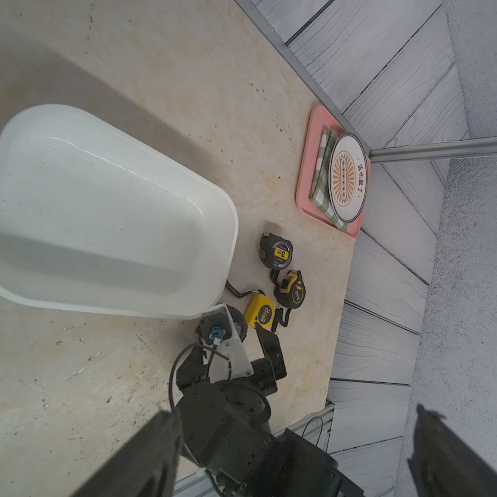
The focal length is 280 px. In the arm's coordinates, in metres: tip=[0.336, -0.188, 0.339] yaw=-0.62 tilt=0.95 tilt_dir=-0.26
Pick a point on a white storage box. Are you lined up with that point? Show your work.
White storage box: at (88, 217)
Spot straight below the gripper: (35, 276)
Gap right in the image ~ 0.054 m
Gap up in the image ~ 0.052 m
Image right, in the arm's axes = (cos(yaw), sin(yaw)) = (cos(-0.62), sin(-0.62)) = (0.814, -0.581)
Image up, in the arm's axes = (-sin(yaw), cos(yaw)) = (0.581, 0.814)
Move = gap right * image right + gap up * image up = 0.054 * (0.814, -0.581) + 0.052 * (0.581, 0.814) = (0.074, 0.011) m
Target = tip + move = (0.336, -0.188) + (0.074, 0.011) = (0.410, -0.177) m
Distance to move = sqrt(0.074**2 + 0.011**2) = 0.075 m
Lined up (within 0.02 m)? 0.075 >= 0.02, so no
